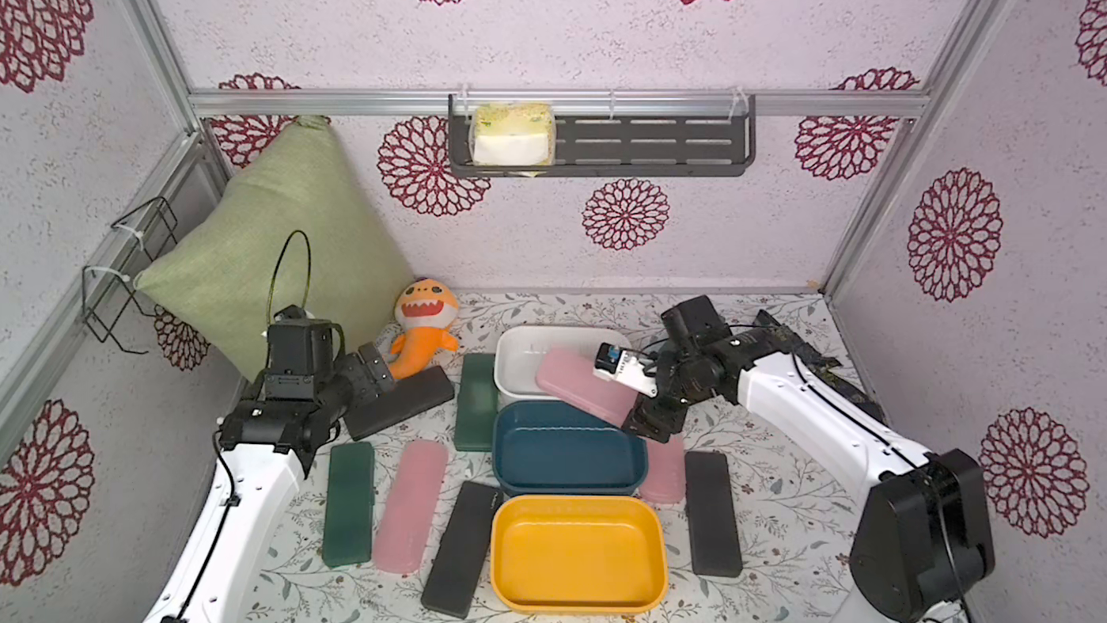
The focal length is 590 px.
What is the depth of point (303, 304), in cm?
70.0
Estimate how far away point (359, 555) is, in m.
0.870
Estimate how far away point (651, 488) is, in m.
0.951
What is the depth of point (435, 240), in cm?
118.3
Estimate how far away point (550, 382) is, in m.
0.872
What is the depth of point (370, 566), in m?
0.878
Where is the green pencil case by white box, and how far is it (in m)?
(478, 400), 1.055 m
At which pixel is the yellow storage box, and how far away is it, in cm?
(608, 552), 87.8 cm
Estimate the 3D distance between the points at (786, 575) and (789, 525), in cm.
8.1
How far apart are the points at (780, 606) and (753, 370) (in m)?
0.438
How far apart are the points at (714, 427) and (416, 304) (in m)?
0.583
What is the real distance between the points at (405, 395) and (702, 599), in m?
0.592
